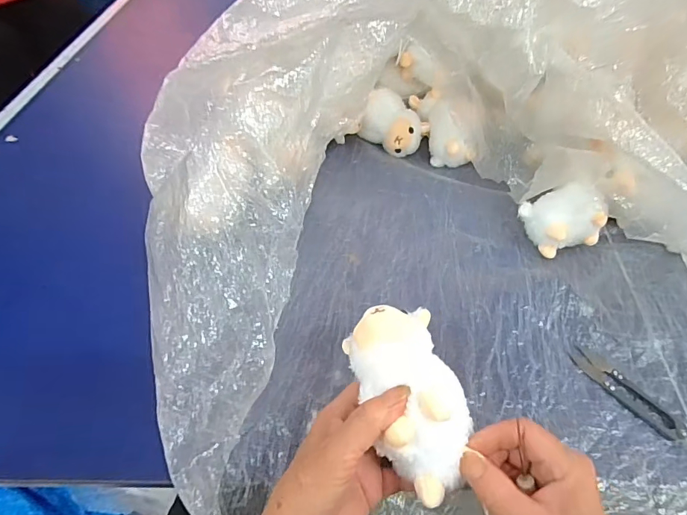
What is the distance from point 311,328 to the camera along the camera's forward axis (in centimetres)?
39.2

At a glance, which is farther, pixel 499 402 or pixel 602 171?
pixel 602 171

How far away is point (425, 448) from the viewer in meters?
0.251

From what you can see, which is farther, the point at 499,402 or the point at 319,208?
the point at 319,208

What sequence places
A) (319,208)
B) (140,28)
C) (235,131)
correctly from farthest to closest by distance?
1. (140,28)
2. (319,208)
3. (235,131)

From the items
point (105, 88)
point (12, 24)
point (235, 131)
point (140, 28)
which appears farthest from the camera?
point (12, 24)

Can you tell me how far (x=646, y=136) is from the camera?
0.322 m

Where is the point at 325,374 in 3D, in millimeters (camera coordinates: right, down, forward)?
(-14, 100, 364)

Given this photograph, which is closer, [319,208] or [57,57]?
[319,208]

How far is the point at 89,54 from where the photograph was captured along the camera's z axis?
2.352 feet

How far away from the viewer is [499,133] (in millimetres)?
488

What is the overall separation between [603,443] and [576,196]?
22.8 cm

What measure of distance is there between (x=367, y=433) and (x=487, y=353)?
0.564 feet

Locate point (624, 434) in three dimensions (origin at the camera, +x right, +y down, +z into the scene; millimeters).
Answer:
(231, 146, 323)

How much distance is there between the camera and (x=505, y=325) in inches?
15.11

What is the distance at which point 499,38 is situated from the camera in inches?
13.60

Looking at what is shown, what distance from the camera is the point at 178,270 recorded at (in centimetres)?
33.3

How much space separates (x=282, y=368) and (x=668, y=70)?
1.441ft

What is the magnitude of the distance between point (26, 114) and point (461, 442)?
0.678 metres

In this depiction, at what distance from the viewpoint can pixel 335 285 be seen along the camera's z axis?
0.420 meters

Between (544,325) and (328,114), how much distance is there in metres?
0.282

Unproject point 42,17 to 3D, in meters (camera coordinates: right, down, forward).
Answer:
(-0.703, -0.566, 1.080)

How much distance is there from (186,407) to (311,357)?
10.3cm
